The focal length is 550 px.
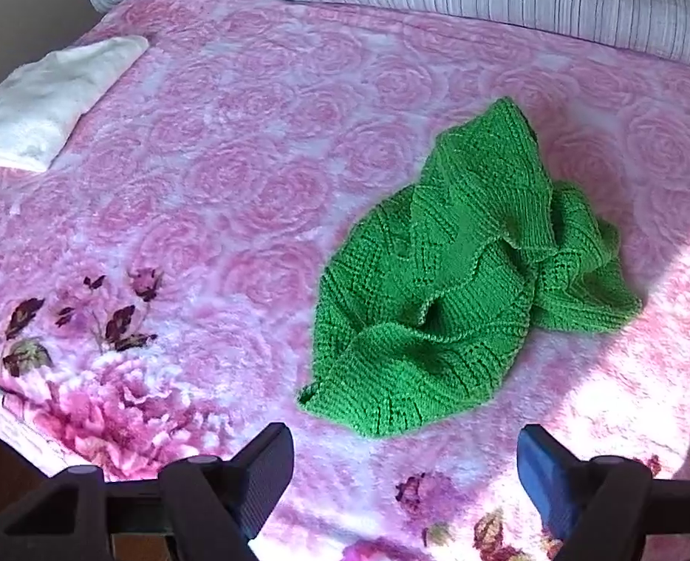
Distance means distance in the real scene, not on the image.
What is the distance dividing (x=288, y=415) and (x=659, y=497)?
16.01 inches

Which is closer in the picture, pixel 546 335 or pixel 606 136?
pixel 546 335

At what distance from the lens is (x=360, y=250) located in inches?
20.52

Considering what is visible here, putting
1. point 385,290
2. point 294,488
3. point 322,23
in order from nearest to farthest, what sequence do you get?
point 294,488 → point 385,290 → point 322,23

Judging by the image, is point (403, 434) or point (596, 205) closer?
point (403, 434)

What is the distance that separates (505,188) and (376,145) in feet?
0.87

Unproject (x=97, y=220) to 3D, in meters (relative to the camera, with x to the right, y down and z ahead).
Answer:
(-0.306, -0.075, 0.633)

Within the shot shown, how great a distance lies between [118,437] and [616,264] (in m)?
0.51

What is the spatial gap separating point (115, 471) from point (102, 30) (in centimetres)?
82.1

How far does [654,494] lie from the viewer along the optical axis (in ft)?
0.27

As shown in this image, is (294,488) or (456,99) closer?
(294,488)

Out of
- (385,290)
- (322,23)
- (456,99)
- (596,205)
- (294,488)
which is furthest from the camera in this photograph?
(322,23)

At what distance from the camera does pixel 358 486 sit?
42.8 cm

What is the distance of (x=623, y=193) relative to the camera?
58.4 cm

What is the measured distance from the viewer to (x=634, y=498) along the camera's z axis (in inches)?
3.08

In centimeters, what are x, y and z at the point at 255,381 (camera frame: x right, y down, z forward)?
(-8.1, 9.0, 49.0)

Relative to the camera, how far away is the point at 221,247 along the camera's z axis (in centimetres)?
59.0

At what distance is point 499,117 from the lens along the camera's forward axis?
47.2 centimetres

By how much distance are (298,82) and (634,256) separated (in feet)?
1.66

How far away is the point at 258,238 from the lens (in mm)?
593

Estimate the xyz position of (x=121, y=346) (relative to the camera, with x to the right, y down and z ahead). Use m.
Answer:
(-0.225, 0.063, 0.523)

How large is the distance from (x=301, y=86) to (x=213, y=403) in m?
0.47

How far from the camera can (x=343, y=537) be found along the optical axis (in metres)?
0.41
